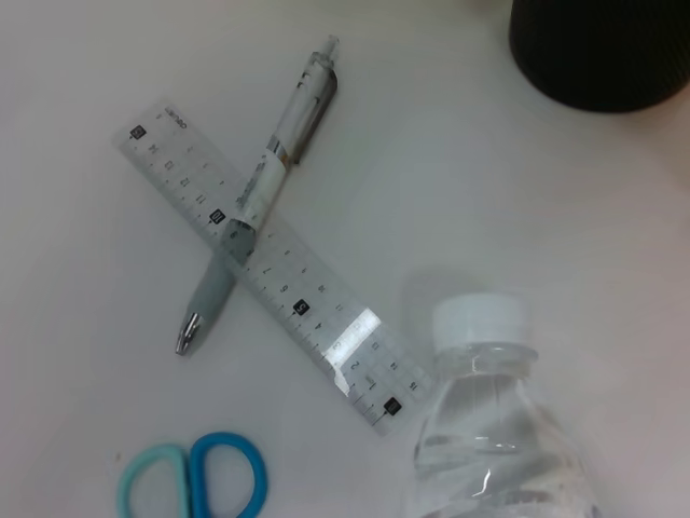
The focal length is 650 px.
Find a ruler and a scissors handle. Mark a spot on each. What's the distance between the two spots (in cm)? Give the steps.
Ruler: at (370, 364), depth ≈ 24.1 cm
Scissors handle: at (209, 441), depth ≈ 23.6 cm
Difference across the image ≈ 6.4 cm
Depth difference = 24.1 - 23.6 = 0.5 cm
Total distance = sqrt(difference across the image^2 + depth difference^2) = sqrt(6.4^2 + 0.5^2) = 6.4 cm
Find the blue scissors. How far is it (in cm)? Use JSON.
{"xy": [166, 452], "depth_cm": 23.8}
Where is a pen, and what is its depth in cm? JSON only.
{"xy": [317, 85], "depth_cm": 27.7}
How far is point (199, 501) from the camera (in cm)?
22.9
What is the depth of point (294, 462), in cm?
23.3
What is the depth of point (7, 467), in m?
0.24
